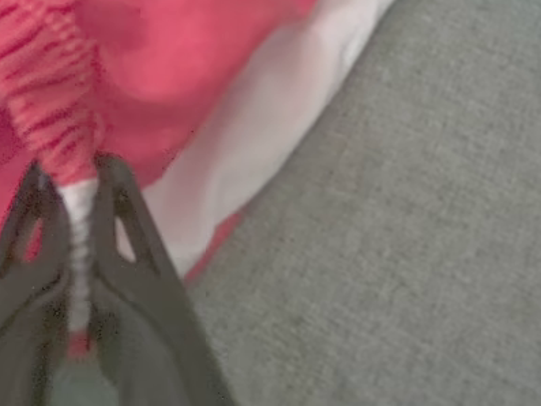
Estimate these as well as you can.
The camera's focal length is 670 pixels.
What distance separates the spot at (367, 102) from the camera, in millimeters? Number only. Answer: 172
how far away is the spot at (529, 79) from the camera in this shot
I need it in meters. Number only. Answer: 0.191
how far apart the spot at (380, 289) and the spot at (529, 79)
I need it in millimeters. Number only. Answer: 79
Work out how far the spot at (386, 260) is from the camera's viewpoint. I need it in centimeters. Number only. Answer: 15.1
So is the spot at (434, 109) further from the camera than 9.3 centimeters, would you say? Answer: Yes.
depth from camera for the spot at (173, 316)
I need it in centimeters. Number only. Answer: 7.6
